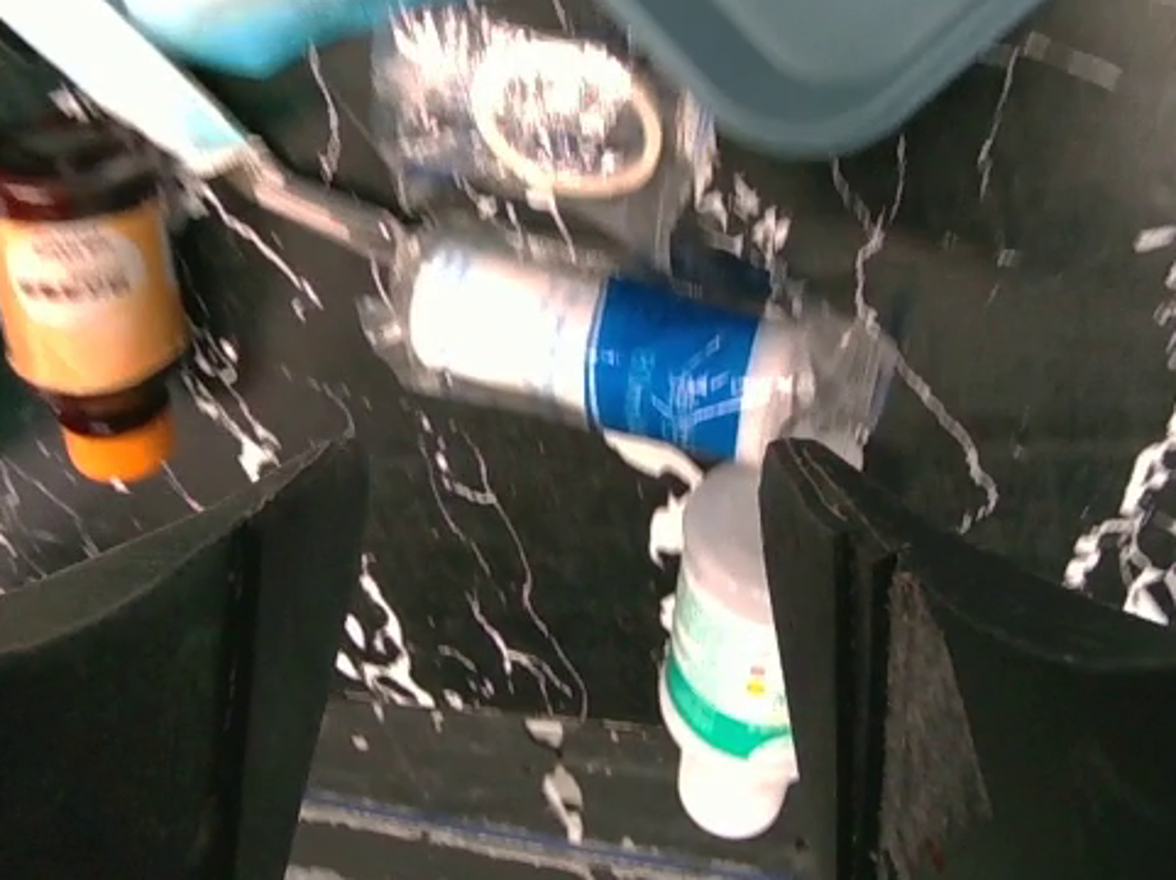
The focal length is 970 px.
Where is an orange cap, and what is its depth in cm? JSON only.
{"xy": [121, 458], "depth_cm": 27.5}
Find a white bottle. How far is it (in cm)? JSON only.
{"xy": [720, 693], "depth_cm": 21.0}
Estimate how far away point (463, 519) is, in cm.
28.3
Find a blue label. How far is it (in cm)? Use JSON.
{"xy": [671, 355], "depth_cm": 19.4}
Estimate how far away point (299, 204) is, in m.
0.241
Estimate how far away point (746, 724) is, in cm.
21.2
